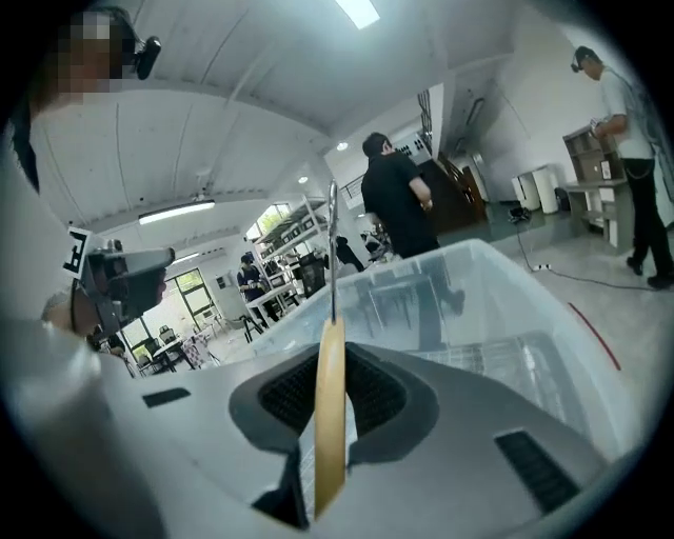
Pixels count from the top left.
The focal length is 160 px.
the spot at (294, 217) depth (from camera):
2.68 m
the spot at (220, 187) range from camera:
2.27 m
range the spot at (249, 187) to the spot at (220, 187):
0.62 m
